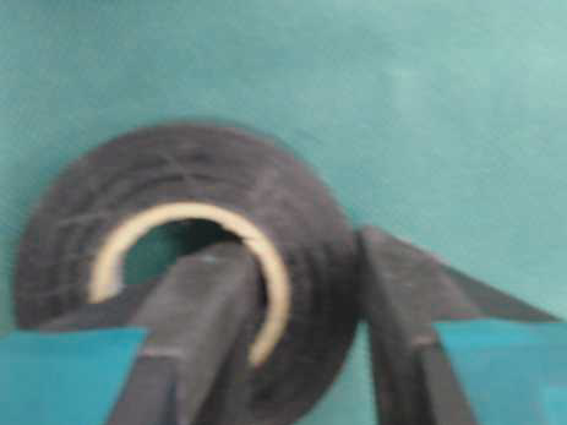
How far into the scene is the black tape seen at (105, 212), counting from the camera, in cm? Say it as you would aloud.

fourteen centimetres

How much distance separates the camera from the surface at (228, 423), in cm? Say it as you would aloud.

twelve centimetres

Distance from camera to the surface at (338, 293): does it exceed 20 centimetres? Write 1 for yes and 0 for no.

0

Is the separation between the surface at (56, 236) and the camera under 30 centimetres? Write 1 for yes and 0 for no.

1

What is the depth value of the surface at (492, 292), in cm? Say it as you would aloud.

twelve centimetres

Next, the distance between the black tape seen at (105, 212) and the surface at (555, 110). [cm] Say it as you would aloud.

ten centimetres

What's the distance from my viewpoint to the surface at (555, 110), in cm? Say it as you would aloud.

seventeen centimetres

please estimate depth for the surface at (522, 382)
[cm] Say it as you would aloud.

eight centimetres

